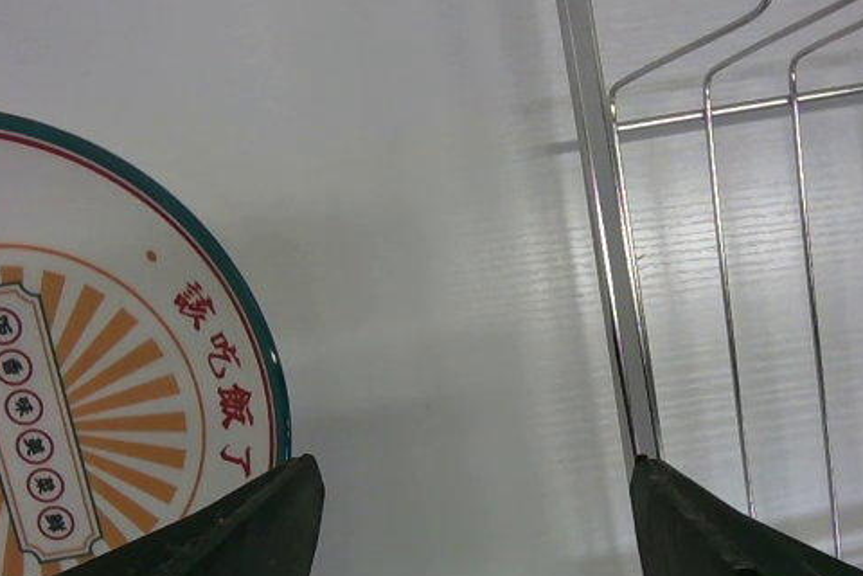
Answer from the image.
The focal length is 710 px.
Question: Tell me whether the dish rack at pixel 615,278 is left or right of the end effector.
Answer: right

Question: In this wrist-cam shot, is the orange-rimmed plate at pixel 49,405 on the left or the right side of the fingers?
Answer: left

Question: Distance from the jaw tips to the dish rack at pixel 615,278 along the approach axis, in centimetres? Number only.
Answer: 11.1

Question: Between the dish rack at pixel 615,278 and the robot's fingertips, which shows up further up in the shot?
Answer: the dish rack at pixel 615,278

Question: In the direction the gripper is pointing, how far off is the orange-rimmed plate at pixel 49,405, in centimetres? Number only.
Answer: 6.8

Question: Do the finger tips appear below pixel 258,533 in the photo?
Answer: no

